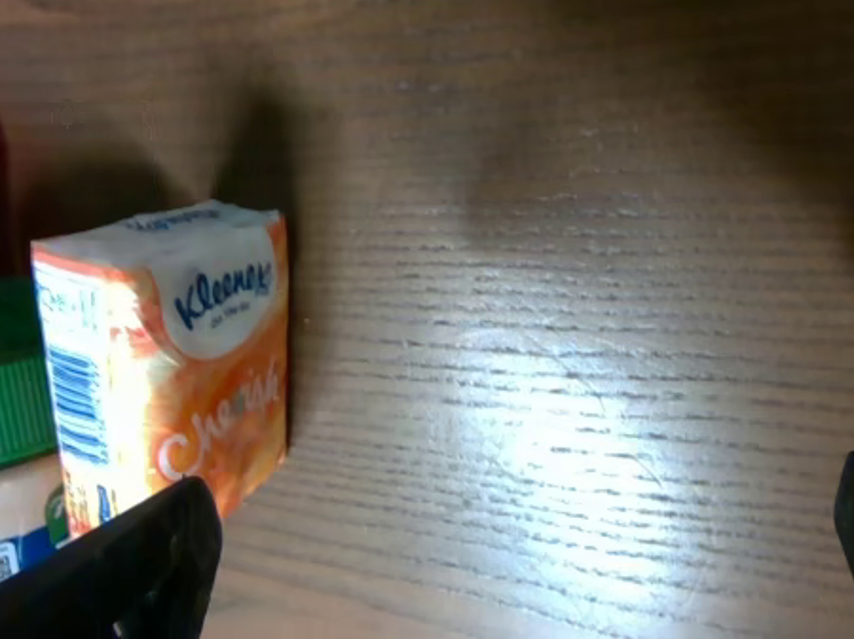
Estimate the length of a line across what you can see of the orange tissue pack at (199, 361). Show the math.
True span ≈ 5.1 cm
Opposite edges: (51, 383), (285, 349)
Apparent span = √((285 − 51)² + (383 − 349)²) = 236 px
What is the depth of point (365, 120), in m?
0.143
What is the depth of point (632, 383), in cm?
14.6
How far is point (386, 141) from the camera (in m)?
0.144
